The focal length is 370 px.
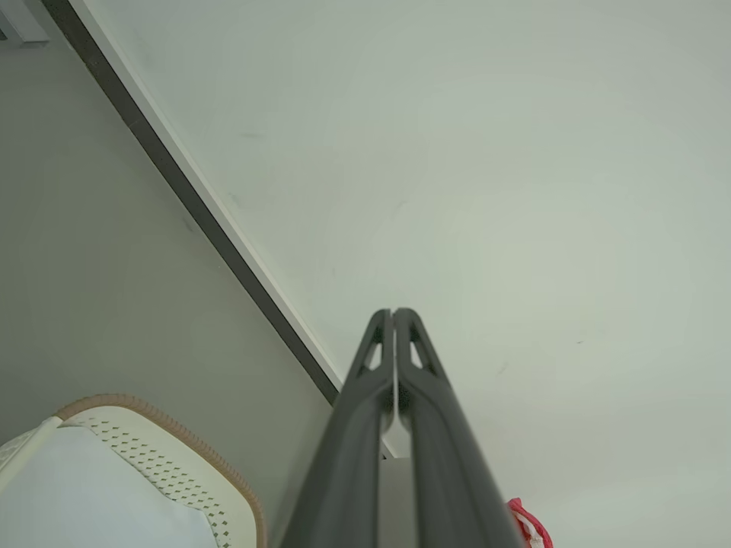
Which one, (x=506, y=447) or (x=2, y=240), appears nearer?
(x=2, y=240)

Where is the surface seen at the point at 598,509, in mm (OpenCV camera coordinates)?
(665, 675, 972)

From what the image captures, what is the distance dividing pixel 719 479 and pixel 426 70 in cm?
120.4

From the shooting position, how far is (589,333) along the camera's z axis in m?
0.710

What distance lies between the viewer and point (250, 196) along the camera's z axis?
692 mm

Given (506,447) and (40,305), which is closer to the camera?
(40,305)

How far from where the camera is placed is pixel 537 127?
554 mm

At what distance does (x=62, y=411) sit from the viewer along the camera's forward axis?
0.308 m

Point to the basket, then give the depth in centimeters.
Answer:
[217, 472], 43.6 centimeters

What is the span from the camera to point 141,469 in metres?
0.435

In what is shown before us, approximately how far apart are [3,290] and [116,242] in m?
0.165

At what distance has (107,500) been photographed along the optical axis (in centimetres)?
39.3

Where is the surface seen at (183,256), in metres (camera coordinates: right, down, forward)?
(-0.324, -0.032, 0.680)

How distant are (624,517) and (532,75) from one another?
1.205 meters

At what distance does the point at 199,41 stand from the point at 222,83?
0.063 m

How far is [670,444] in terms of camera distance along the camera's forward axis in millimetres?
812

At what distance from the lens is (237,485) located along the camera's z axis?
448 millimetres

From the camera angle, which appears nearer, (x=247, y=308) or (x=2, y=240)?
(x=2, y=240)
